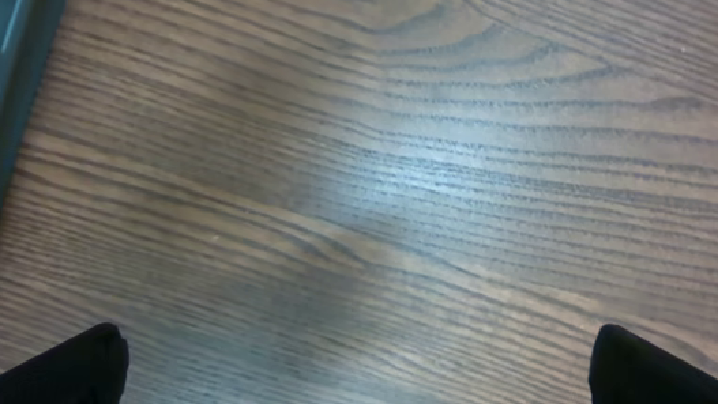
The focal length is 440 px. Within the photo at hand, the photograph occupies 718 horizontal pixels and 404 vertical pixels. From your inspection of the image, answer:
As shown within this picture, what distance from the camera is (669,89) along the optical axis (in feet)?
0.762

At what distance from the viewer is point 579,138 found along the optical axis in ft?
0.754

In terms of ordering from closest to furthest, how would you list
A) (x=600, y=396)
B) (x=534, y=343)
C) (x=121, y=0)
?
(x=600, y=396), (x=121, y=0), (x=534, y=343)

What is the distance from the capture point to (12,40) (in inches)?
6.40

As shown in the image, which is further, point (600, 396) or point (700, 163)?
point (700, 163)

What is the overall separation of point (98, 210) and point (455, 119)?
18.1cm

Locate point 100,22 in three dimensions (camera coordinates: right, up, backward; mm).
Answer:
(-123, 86, -206)

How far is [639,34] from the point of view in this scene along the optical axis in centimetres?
22.9

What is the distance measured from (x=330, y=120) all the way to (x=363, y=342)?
0.113 m

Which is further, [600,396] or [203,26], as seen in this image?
[203,26]

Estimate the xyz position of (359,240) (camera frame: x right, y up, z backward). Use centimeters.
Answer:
(0.0, -1.9, -22.3)

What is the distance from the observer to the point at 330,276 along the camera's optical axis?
223 mm

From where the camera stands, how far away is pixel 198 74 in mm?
211

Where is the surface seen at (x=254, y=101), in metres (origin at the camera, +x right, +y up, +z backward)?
(-0.051, 0.049, -0.214)

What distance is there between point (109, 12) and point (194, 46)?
42 mm

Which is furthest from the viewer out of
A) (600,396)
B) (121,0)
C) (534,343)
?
(534,343)

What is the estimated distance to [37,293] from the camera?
211 millimetres

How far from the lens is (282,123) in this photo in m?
0.216

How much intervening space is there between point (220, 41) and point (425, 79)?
102mm

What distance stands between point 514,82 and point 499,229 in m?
0.075

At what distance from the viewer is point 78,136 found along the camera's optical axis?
208 mm

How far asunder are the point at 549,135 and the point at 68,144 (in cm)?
23.8

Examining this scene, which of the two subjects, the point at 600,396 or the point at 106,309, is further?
the point at 106,309
